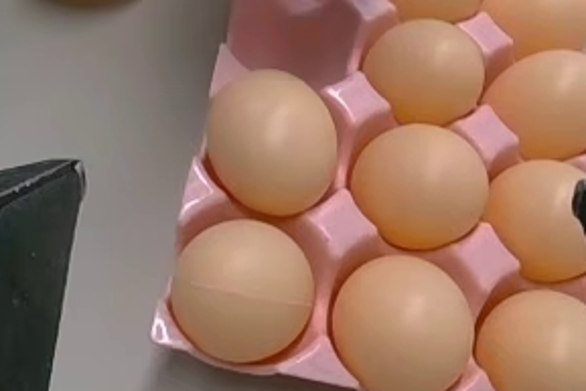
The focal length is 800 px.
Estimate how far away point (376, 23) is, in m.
0.283
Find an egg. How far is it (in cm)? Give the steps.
Position in the image: (402, 319)
Edges: (359, 270), (448, 388)
Size in pixels = √((448 − 359)² + (388 − 270)²) = 148 px
Actual size ≈ 3.9 cm
Depth = focal length × actual size ÷ size in pixels = 800 × 3.9 ÷ 148 = 21.1 cm
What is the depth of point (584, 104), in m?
0.269
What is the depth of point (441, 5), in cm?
28.8
